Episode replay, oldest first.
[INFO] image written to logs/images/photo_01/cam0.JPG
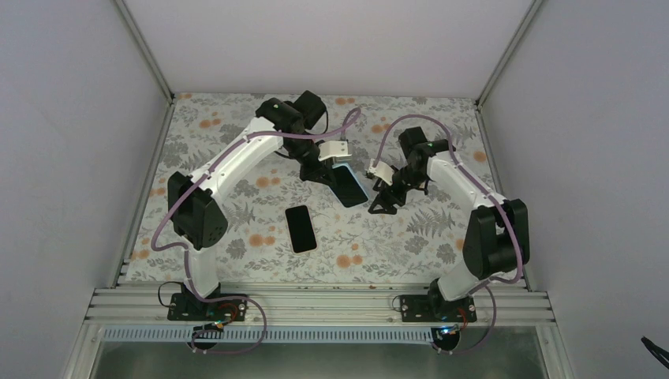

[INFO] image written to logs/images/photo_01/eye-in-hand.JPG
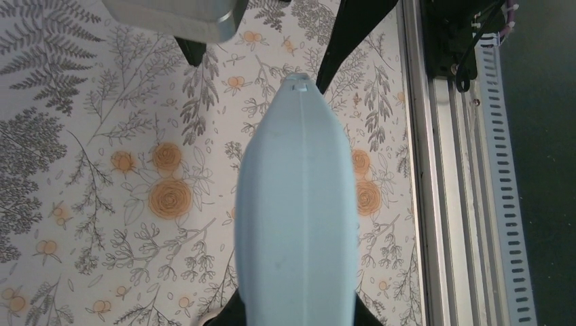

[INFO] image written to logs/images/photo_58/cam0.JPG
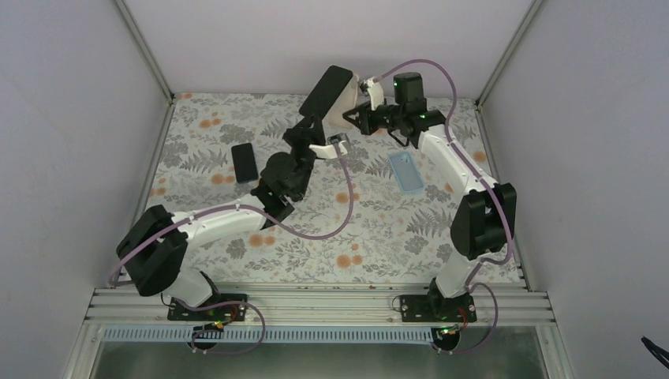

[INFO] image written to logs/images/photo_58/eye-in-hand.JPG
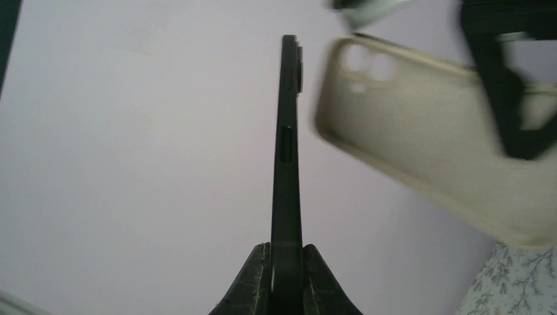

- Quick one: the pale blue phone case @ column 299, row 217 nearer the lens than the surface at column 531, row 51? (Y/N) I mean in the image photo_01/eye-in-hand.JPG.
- Y
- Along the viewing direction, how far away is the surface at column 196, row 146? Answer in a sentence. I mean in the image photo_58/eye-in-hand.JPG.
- That's 49.9 cm.
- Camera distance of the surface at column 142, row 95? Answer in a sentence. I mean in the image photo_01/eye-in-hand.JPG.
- It's 28.9 cm away.
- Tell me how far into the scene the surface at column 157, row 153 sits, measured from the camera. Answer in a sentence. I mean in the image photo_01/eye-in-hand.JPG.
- That's 28.3 cm.
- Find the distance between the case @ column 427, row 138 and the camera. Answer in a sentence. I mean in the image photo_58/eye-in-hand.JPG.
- It's 17.8 cm away.
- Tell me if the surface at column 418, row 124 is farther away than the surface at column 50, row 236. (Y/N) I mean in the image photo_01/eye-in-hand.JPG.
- Y
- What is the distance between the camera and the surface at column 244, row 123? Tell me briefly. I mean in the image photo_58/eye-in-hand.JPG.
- 48.6 cm or so.
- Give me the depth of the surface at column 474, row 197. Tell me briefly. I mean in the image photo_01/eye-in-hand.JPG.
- 35.8 cm.
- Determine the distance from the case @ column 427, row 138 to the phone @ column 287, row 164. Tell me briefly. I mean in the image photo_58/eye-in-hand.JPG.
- approx 12.1 cm
